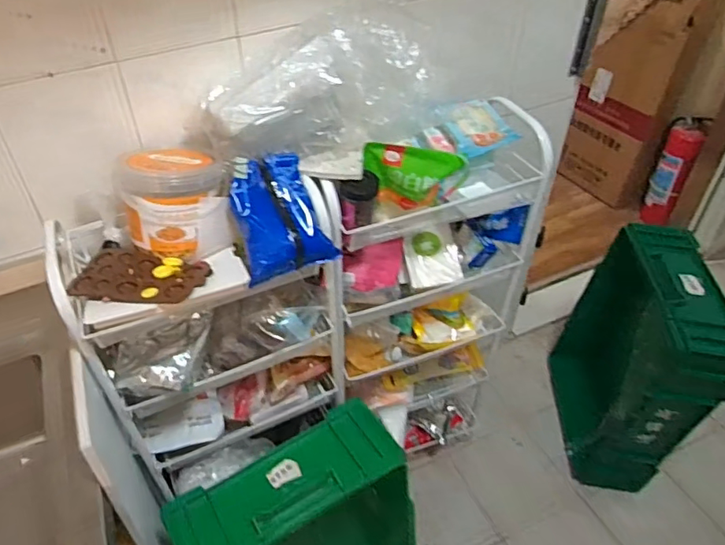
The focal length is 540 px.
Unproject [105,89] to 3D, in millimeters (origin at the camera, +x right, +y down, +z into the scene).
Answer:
(-410, -291, 794)

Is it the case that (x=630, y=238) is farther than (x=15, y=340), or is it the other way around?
(x=630, y=238)

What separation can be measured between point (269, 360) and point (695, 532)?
46.17 inches

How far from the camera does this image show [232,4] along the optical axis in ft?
2.668

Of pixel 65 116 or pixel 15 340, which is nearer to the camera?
pixel 65 116

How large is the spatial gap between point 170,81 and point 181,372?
0.478 metres

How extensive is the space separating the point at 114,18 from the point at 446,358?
3.565ft

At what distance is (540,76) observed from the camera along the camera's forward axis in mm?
1225

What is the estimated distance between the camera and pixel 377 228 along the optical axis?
36.25 inches

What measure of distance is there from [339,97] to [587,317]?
108.0cm

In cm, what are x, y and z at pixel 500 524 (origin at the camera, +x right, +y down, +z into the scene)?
(33.5, 62.7, 145.3)

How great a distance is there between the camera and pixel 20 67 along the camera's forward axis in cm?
72.0

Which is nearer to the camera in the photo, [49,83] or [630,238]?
[49,83]

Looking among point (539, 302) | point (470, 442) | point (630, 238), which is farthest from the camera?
point (539, 302)

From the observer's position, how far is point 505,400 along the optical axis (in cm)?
164.8

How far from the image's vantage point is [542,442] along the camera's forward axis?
1625 mm

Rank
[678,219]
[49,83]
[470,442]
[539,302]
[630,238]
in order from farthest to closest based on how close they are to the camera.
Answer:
[678,219]
[539,302]
[470,442]
[630,238]
[49,83]

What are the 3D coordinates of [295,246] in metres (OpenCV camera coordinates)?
(-0.102, -0.040, 0.789)

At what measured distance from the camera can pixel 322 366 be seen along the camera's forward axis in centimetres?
112.9

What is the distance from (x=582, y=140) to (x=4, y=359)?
2221mm

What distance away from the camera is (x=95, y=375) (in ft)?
2.582

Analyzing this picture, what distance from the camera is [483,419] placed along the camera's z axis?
5.189ft

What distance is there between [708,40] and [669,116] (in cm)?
26.1
